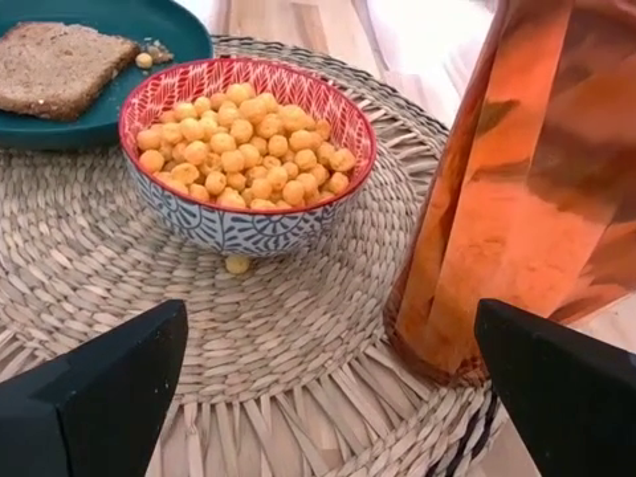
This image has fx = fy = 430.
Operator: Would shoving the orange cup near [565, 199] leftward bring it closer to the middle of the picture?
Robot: yes
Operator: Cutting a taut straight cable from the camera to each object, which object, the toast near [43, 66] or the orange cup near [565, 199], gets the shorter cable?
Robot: the orange cup
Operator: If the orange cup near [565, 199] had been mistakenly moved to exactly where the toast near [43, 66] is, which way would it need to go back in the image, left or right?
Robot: right
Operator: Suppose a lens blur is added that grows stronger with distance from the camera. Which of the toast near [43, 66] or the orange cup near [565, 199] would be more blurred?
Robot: the toast
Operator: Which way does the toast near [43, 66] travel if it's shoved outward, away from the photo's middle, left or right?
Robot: left
